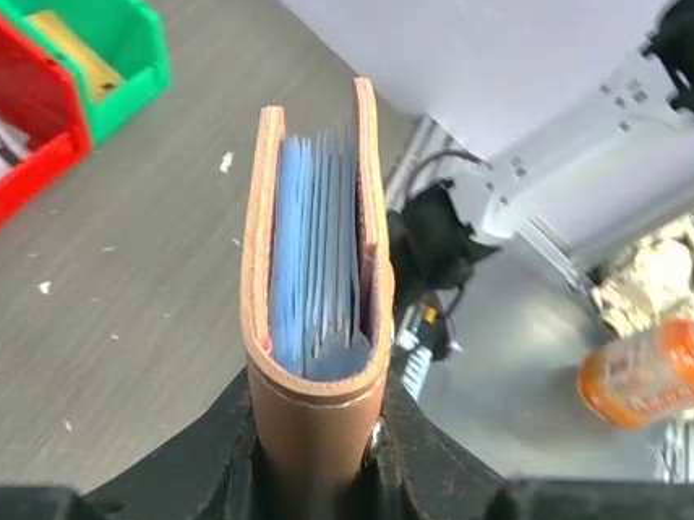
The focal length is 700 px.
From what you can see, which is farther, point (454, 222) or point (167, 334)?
point (454, 222)

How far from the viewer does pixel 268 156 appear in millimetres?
104

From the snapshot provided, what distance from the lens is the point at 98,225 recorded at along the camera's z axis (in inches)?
22.28

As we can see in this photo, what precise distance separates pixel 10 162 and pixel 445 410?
459 mm

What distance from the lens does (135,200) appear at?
60.1 cm

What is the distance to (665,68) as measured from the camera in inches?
20.31

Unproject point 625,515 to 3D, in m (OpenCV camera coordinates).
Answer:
(0.013, 0.012, 0.033)

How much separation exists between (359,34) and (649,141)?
1.509 feet

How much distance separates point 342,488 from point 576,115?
1.698 feet

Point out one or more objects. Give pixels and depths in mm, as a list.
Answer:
- red bin [44, 110]: 539 mm
- light blue pocket [320, 256]: 97 mm

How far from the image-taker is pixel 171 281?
0.583 meters

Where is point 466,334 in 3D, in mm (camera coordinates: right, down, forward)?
(132, 83, 782)

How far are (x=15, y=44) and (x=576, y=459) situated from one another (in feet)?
2.289

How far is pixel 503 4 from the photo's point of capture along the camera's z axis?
0.818 meters

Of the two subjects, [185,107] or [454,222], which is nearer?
[454,222]

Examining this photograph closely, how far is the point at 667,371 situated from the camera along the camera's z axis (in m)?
0.767

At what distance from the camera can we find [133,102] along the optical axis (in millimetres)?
607

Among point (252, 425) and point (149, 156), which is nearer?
point (252, 425)
